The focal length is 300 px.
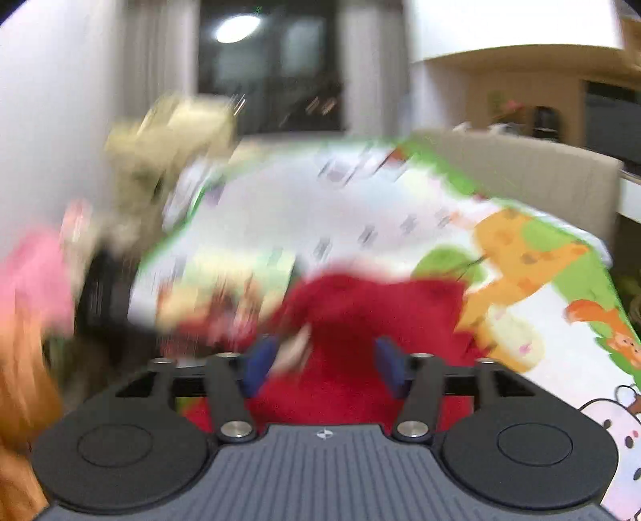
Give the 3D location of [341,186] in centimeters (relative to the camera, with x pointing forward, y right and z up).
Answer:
(64.6, 3.8, 18.9)

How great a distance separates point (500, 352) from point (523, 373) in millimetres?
48

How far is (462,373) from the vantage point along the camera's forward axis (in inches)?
3.32

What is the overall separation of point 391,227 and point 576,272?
1.478 feet

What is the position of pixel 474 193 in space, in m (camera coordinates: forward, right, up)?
(0.691, 0.393, 0.205)

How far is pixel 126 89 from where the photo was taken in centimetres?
167.6

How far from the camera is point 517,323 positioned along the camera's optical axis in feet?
1.305

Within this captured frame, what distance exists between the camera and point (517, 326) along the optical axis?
1.287ft

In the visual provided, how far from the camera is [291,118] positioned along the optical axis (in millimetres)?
2422

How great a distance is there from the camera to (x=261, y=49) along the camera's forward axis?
2.055 meters

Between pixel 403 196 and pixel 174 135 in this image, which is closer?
pixel 403 196

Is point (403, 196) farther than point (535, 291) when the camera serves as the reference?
Yes

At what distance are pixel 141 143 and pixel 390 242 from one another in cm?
94.3

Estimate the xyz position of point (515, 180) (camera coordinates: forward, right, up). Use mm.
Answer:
(1190, 926, 443)

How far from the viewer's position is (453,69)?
174.3 centimetres

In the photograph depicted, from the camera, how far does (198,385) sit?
0.081 meters

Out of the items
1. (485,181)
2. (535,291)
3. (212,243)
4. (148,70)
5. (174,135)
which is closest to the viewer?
(535,291)

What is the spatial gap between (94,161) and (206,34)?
1462mm

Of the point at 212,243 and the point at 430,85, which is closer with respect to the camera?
the point at 212,243

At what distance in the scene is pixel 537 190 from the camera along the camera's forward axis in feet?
3.544

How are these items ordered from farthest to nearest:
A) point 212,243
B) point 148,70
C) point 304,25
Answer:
point 304,25 → point 148,70 → point 212,243

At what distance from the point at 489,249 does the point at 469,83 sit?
6.667ft

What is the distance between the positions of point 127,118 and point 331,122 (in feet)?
5.948
